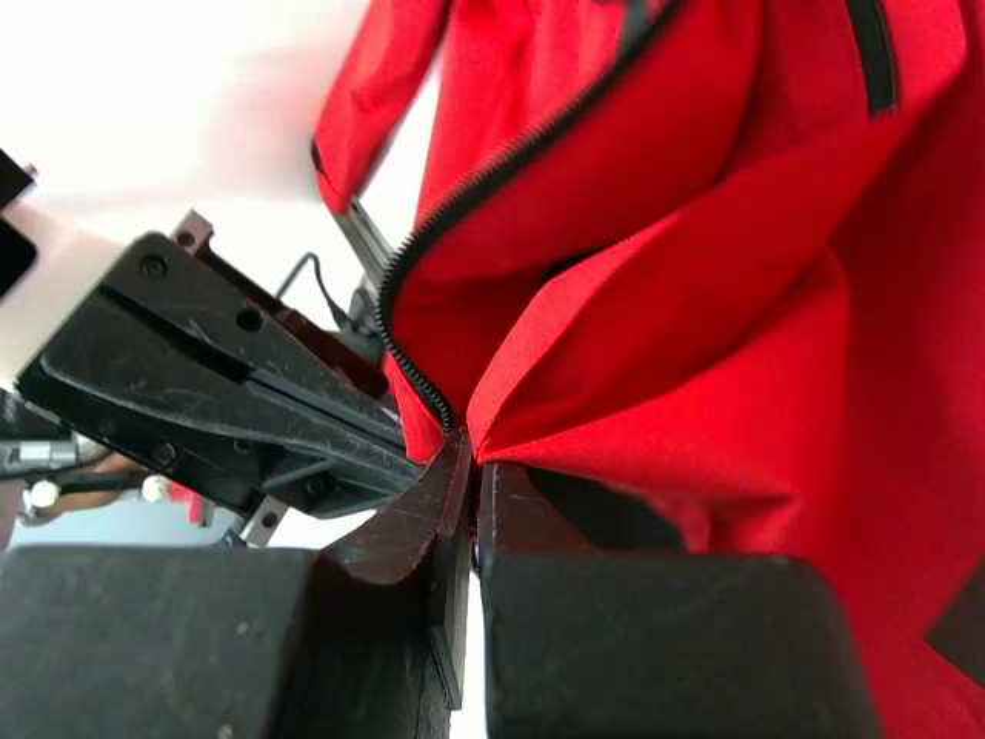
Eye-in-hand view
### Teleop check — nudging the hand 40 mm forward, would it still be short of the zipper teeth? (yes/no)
yes

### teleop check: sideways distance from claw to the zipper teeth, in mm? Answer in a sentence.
The sideways correction needed to align the end effector with the zipper teeth is 9 mm right.

